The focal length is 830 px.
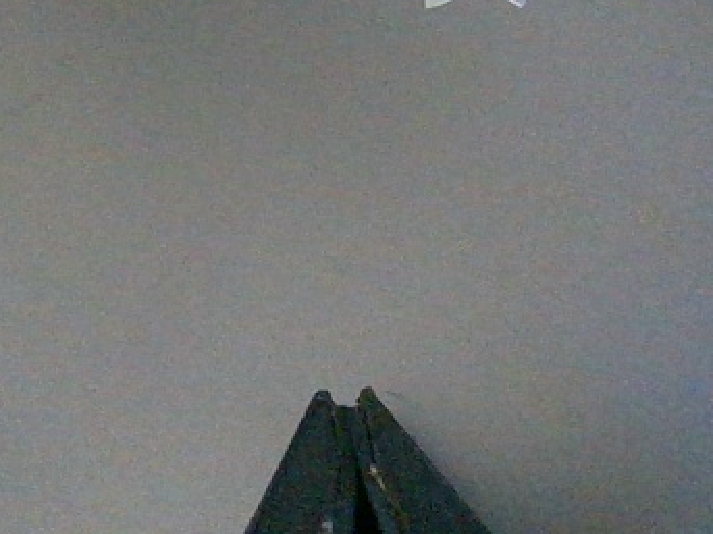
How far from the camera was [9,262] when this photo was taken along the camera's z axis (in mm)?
152

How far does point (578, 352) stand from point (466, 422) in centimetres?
1.7

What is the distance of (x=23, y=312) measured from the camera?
0.147 m

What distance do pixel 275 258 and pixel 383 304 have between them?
0.064ft

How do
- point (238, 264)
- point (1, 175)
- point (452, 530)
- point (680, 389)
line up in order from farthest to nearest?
point (1, 175) > point (238, 264) > point (680, 389) > point (452, 530)

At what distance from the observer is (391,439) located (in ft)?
0.295

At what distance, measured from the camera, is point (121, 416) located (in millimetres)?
133

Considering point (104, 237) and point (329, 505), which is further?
point (104, 237)

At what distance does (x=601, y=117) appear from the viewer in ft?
0.396

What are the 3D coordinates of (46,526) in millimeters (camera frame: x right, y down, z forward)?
(-54, 46, 141)

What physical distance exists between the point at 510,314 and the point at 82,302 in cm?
7.3

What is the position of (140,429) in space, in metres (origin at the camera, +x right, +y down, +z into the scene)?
(-0.035, 0.026, 0.132)

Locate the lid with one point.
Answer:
(217, 194)

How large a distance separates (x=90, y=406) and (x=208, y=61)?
66mm

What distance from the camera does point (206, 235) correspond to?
0.442ft

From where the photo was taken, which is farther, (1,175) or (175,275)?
(1,175)

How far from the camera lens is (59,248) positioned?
0.483 ft

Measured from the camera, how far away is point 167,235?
13.8cm
